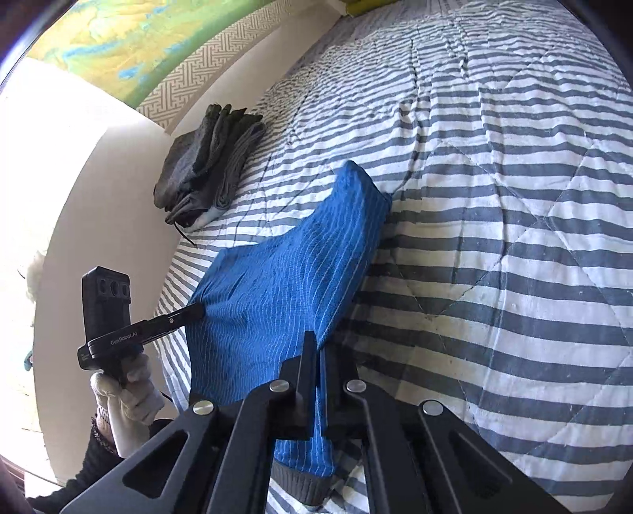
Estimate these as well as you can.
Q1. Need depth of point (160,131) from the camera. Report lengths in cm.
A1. Roughly 50.7 cm

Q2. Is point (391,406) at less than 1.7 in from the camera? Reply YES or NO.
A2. NO

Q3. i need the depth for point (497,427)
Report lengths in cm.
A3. Roughly 8.3 cm

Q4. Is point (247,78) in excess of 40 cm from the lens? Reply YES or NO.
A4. YES

